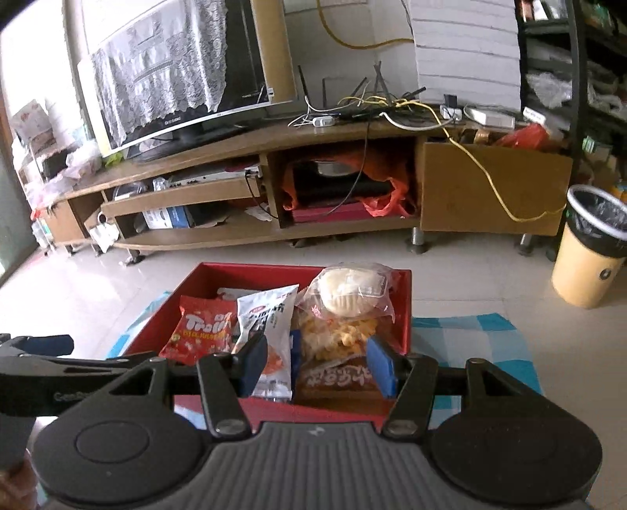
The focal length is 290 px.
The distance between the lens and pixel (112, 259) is 116.4 cm.
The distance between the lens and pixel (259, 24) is 61.2 cm.
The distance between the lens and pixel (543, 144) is 48.6 cm.
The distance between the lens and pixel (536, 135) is 47.2 cm.
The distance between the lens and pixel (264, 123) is 90.2 cm.
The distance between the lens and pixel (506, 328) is 30.4 cm.
